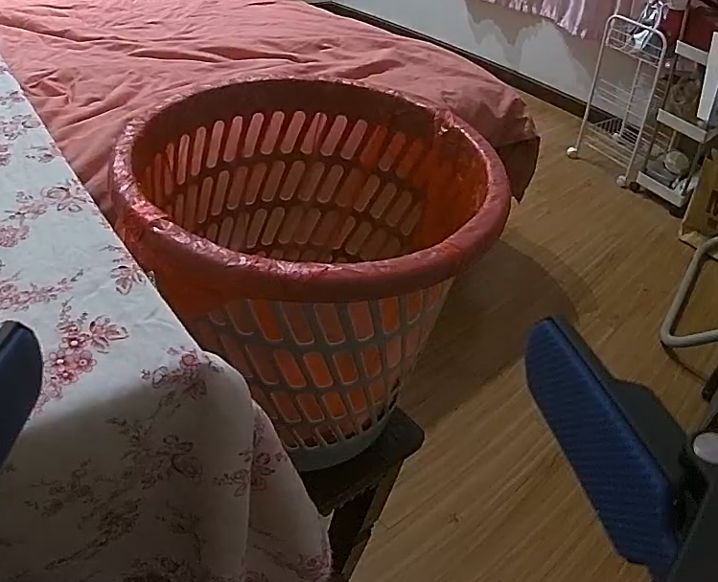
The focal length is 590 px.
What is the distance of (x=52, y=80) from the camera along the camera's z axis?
3.421 feet

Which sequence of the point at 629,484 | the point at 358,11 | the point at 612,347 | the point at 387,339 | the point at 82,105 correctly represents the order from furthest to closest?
the point at 358,11
the point at 612,347
the point at 82,105
the point at 387,339
the point at 629,484

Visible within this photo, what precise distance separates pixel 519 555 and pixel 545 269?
83.6 centimetres

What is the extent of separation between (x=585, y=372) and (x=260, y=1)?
1821 mm

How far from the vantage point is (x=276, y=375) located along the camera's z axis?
373 mm

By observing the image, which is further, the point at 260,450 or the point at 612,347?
the point at 612,347

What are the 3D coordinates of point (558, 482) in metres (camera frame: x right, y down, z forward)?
(0.391, 0.387, 1.072)

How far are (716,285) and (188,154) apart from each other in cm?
163.5

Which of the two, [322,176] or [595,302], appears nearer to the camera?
[322,176]

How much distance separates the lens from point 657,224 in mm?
1809

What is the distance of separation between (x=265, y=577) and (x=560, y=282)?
4.430ft

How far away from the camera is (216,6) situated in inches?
61.23

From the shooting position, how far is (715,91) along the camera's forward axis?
1476 mm

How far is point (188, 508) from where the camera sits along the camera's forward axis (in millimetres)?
269

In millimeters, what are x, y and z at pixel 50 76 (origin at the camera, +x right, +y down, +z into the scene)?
(-647, -434, 1057)

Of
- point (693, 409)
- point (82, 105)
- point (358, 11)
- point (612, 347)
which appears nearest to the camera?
point (82, 105)

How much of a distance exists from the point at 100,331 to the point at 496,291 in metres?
1.321

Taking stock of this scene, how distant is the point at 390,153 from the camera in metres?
0.521

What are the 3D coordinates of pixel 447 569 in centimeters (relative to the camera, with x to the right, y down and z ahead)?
(15.9, 48.1, 92.6)

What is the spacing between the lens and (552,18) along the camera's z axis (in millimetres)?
2286

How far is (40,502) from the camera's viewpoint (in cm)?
20.6

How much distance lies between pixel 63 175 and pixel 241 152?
21.5 centimetres

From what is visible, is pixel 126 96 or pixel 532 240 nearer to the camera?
pixel 126 96
